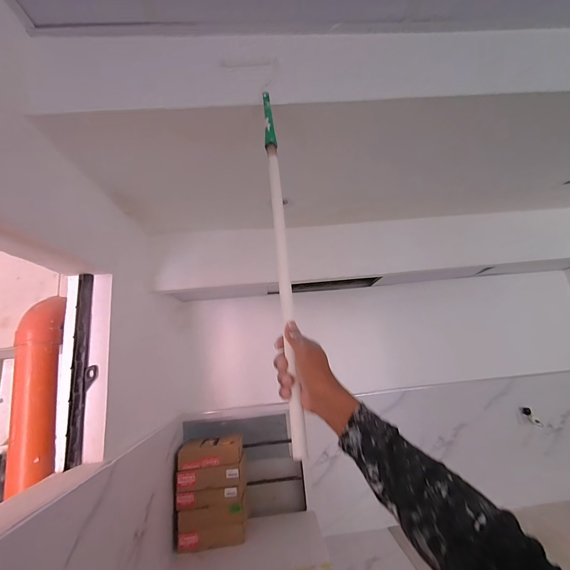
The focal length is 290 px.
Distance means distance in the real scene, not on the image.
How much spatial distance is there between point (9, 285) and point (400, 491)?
144.9cm

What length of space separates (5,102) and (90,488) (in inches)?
35.09

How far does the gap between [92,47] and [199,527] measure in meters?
1.699

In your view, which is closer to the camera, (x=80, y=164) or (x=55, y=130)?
(x=55, y=130)

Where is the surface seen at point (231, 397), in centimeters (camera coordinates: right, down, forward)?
(-28.6, 60.1, 155.1)

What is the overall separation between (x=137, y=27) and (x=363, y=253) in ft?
4.778

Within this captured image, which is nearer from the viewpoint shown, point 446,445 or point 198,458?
point 198,458

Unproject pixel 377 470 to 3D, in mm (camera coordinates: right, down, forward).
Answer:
(104, 209, 328)

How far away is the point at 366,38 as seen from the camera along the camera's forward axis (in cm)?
81.8

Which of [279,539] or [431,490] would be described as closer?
[431,490]

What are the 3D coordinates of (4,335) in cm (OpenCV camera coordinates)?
(-103.8, 18.8, 107.7)

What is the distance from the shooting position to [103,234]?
906 millimetres

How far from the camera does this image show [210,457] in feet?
4.401

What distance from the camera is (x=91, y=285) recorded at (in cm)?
94.9

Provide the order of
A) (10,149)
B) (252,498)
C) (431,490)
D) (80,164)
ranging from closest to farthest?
(431,490) → (10,149) → (80,164) → (252,498)

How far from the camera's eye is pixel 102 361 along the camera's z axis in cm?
90.8

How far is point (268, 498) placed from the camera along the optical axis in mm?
1465

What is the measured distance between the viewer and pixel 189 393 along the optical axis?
148.0 cm

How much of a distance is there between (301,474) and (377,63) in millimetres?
1800

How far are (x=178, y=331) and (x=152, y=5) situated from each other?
1.222 metres

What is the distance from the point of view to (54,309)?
984 mm

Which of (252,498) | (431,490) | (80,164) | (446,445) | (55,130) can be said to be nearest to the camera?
(431,490)

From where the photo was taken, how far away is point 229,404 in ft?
5.062
